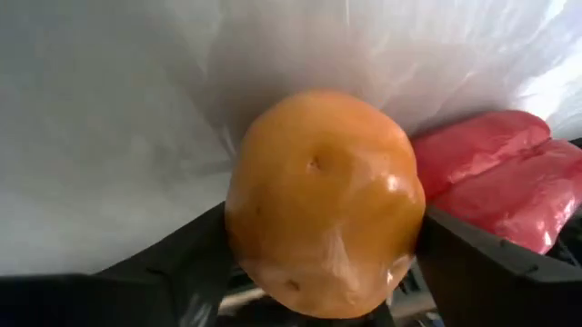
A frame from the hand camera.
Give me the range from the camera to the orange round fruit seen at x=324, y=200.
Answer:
3.0 inches
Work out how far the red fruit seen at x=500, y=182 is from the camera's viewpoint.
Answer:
4.7 inches
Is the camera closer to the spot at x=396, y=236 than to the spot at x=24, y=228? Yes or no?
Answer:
yes
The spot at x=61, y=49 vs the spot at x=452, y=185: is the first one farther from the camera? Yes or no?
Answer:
no
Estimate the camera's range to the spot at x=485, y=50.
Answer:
4.1 inches
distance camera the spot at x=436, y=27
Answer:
3.6 inches
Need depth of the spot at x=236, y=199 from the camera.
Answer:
3.3 inches
